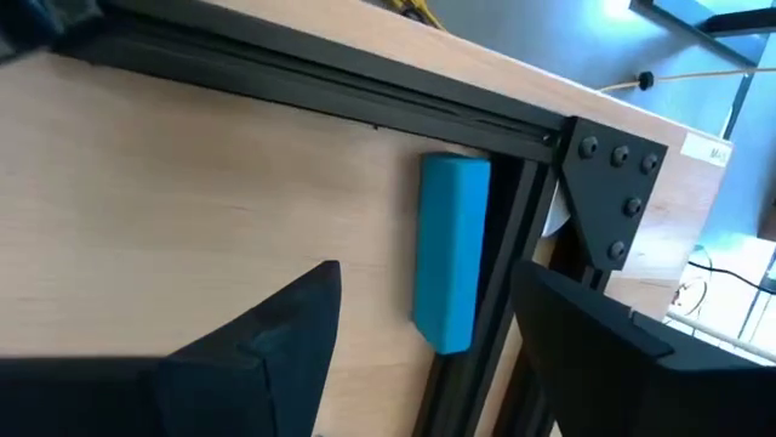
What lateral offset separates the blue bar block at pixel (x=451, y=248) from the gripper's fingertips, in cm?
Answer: 1.4 cm right.
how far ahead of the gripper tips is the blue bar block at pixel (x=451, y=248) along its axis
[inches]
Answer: 1.4 in.
